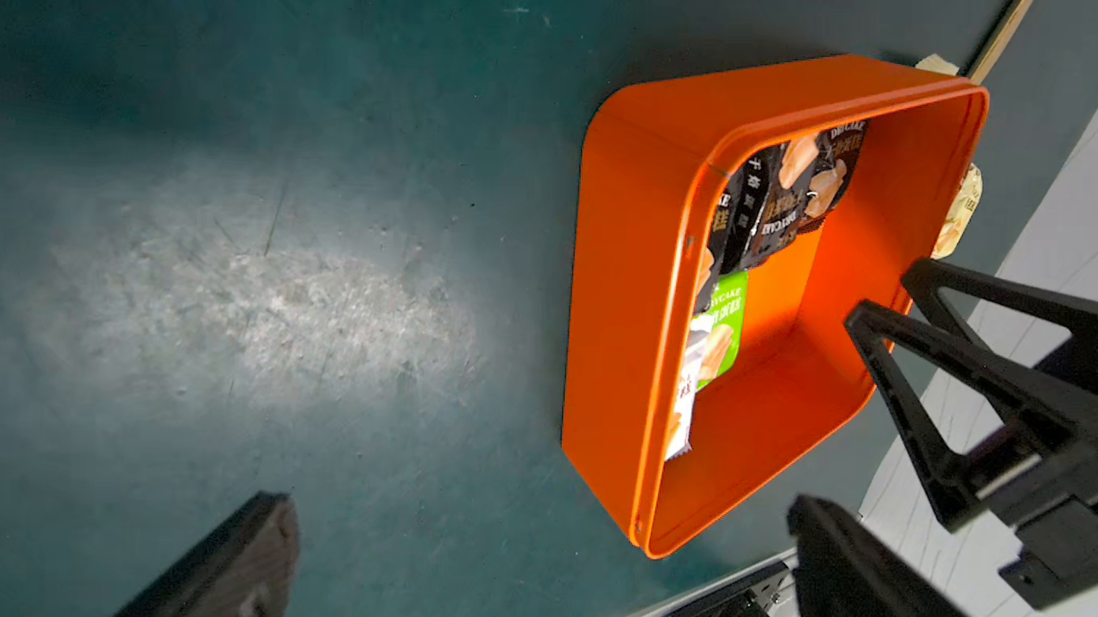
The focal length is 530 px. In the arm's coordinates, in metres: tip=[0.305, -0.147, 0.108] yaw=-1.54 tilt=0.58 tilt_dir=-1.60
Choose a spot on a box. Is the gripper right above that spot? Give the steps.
Box: pixel (621, 280)
Going straight down, the gripper lands at: (376, 274)
Offset right in the image ~ 0.074 m
Offset up in the image ~ -0.012 m
Image right, in the arm's axes = (cos(yaw), sin(yaw)) = (cos(-1.54), sin(-1.54)) = (0.031, -1.000)
Image up, in the arm's axes = (-sin(yaw), cos(yaw)) = (1.000, 0.031)
Move = offset right * image right + offset up * image up = 0.074 * (0.031, -1.000) + (-0.012) * (1.000, 0.031) = (-0.010, -0.074) m
Goal = tip + move = (0.305, -0.147) + (-0.010, -0.074) = (0.295, -0.221) m
Distance to move = sqrt((-0.010)**2 + (-0.074)**2) = 0.075 m
Lined up (within 0.02 m)? 0.075 >= 0.02, so no
